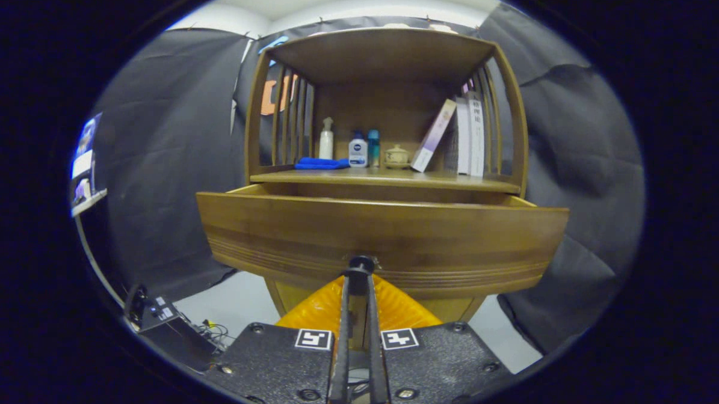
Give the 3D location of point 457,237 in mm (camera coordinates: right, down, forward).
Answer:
(90, 38, 159)

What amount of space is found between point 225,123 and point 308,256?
1.23m

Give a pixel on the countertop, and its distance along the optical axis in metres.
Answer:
(385, 178), 0.305 metres

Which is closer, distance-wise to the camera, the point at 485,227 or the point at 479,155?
the point at 485,227

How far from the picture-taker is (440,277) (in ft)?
0.59

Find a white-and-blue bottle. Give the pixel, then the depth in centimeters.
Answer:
[358,150], 60.3 centimeters

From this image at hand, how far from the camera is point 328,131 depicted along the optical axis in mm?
612

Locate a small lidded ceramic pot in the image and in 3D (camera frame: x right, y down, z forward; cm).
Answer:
(396, 156), at (11.0, -15.4, 55.2)

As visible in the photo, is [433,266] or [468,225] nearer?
[468,225]

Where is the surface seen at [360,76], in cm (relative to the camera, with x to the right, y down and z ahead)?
(0.3, -48.2, 51.3)

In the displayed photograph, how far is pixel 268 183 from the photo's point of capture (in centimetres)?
38.1

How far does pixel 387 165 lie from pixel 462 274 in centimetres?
45.8

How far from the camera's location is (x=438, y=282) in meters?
0.18

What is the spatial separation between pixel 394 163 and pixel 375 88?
33.3 cm

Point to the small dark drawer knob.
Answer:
(362,262)

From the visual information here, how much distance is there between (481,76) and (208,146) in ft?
4.34

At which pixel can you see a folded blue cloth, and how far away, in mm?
(321,163), 532 mm

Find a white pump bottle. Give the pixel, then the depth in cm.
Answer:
(327,139), 61.0 cm

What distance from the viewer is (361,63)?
41.6cm

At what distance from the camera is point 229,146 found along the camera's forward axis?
3.202 ft

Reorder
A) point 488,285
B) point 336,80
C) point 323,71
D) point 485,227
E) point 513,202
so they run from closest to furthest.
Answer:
point 485,227 → point 488,285 → point 513,202 → point 323,71 → point 336,80

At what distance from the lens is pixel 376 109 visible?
59.6cm

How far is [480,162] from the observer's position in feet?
1.36
